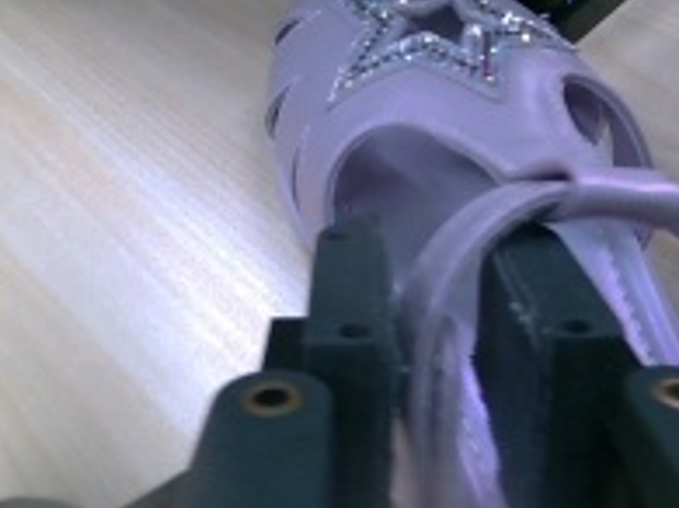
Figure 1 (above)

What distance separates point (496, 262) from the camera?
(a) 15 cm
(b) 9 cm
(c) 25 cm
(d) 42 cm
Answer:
b
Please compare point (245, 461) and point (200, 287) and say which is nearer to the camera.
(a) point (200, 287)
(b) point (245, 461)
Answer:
b
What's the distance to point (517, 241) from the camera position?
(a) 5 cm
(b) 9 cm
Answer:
b
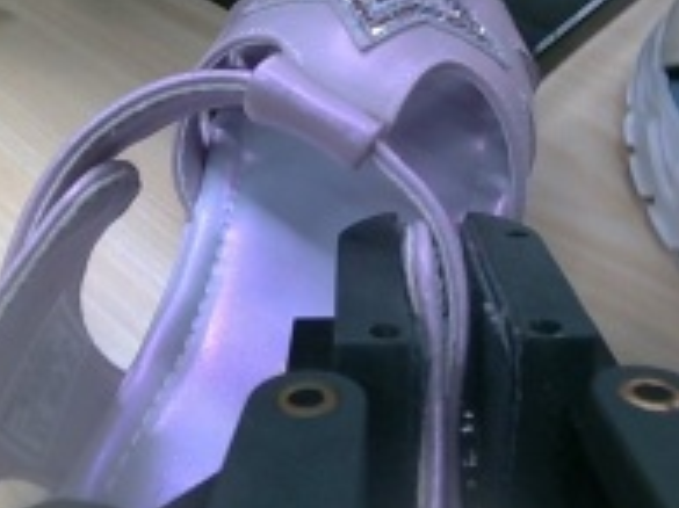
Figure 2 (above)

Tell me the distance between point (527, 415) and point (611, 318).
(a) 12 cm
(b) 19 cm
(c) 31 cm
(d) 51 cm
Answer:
a
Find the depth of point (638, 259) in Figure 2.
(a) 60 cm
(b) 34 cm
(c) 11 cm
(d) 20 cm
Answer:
d
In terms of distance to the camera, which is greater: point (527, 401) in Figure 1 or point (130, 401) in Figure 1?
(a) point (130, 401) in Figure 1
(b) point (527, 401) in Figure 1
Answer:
a
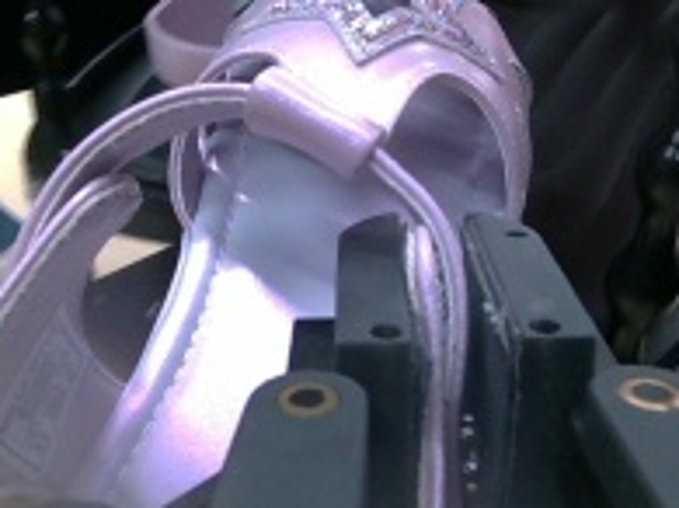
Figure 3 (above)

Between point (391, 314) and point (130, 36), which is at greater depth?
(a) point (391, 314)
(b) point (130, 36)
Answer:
b
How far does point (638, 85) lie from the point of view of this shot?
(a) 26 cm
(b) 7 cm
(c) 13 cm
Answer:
a
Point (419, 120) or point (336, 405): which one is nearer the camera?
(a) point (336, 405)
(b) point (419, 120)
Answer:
a
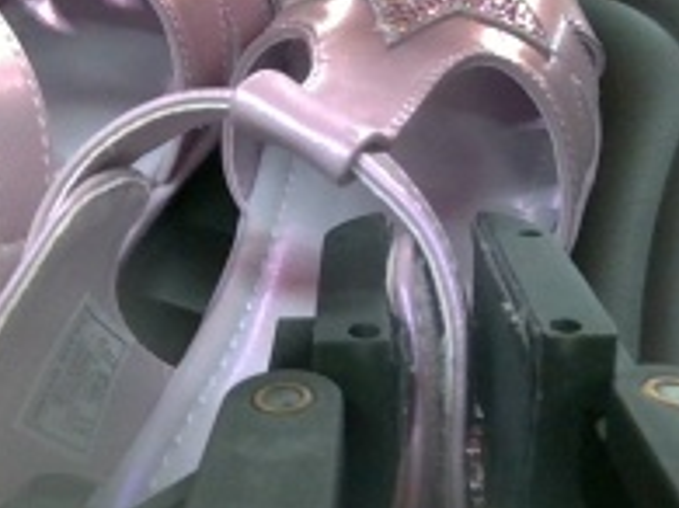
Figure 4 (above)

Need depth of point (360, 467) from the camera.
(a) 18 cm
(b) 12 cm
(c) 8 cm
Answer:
c
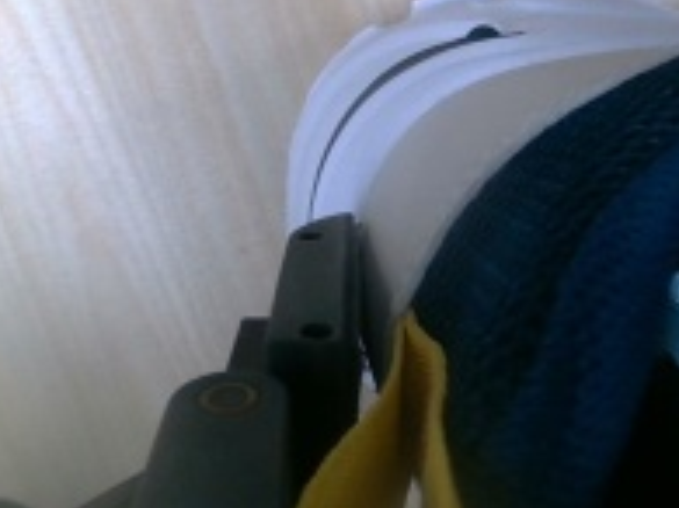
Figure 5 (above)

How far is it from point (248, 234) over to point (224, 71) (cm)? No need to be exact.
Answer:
3 cm
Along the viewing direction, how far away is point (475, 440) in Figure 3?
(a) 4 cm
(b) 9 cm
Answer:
b
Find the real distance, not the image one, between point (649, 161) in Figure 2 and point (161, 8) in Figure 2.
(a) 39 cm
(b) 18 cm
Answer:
b
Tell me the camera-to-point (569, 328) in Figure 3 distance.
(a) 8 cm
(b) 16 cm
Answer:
a
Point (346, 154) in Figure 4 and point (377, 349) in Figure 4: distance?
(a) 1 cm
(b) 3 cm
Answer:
b
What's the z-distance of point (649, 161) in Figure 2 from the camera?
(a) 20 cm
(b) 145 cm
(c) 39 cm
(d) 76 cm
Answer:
a
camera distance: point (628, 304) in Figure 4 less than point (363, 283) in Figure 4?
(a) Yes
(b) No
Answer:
b
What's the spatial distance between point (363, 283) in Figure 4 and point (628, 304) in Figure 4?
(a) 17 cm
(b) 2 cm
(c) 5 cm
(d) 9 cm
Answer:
d
